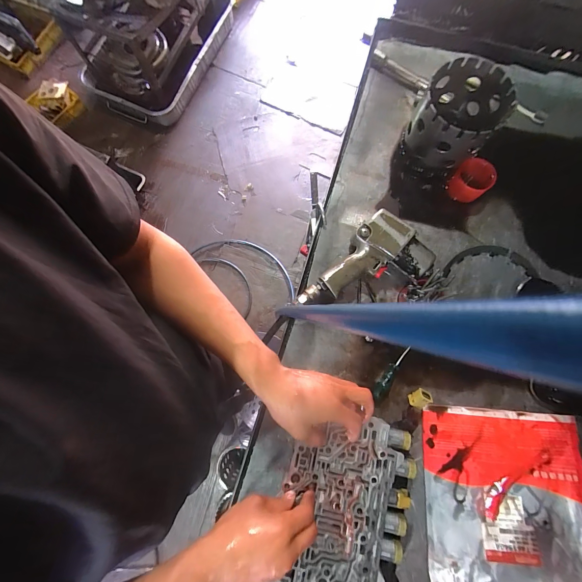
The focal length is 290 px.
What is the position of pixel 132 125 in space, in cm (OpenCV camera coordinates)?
(-89.1, -92.8, 165.3)

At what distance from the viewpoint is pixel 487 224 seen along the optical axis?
583 mm

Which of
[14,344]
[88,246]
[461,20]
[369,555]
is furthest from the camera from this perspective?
[461,20]

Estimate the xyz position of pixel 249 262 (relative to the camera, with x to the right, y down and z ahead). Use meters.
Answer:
(-0.199, -0.138, 1.410)

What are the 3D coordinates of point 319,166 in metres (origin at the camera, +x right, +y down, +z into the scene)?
(0.153, -0.658, 1.562)

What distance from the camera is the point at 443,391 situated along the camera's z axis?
1.732 feet

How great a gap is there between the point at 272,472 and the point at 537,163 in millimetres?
852

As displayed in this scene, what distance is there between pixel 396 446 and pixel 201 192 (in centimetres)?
146.0

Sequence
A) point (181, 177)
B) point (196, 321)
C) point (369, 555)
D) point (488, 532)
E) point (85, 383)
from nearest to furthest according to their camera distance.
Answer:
point (85, 383), point (196, 321), point (369, 555), point (488, 532), point (181, 177)

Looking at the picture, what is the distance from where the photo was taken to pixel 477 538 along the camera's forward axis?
46.8 cm

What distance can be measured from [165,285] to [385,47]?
73.6 centimetres

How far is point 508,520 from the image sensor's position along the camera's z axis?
0.475 metres

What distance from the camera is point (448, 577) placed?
446 mm

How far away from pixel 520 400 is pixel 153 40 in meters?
2.147

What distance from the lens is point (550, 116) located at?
0.642 meters

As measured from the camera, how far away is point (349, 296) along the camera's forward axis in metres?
0.556

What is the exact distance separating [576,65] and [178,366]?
3.500 ft

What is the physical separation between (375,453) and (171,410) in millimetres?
288

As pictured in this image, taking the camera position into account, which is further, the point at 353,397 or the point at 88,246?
the point at 353,397

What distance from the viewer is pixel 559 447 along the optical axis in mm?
498

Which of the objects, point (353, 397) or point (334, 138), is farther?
point (334, 138)

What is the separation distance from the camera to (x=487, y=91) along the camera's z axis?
0.467 meters

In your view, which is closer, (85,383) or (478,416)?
(85,383)
